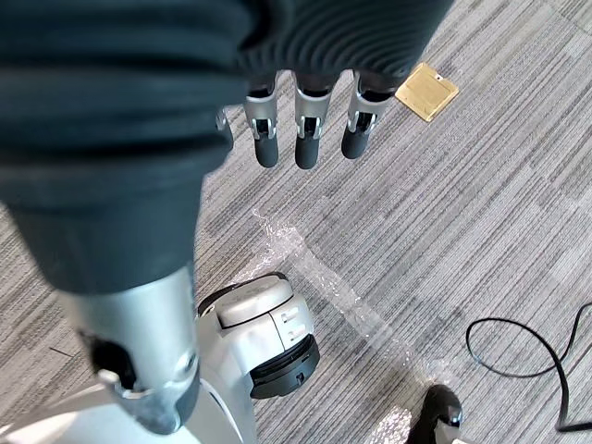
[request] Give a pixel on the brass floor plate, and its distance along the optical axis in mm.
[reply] <425, 91>, 711 millimeters
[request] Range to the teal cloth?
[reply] not in frame
